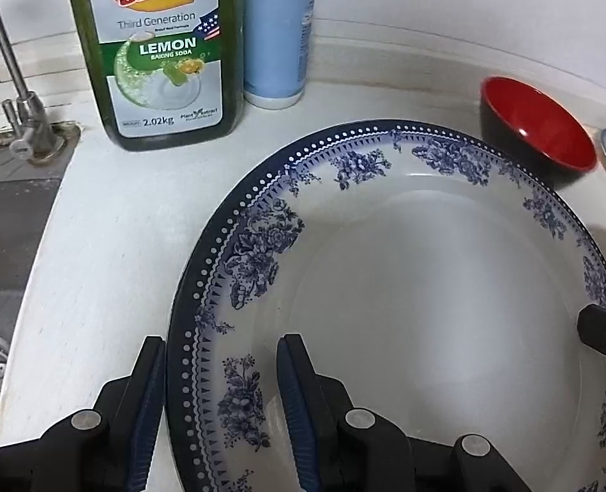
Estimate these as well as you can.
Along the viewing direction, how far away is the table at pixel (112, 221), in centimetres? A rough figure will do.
Roughly 24 centimetres.
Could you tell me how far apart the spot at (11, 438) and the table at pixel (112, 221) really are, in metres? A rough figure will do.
Roughly 0.15 metres.
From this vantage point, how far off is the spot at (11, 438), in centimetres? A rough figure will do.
Roughly 14 centimetres.
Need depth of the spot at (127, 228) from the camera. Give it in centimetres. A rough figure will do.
Roughly 23 centimetres.
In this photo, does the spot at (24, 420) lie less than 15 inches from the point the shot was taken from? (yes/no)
Yes.
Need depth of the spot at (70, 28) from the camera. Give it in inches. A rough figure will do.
Roughly 11 inches.
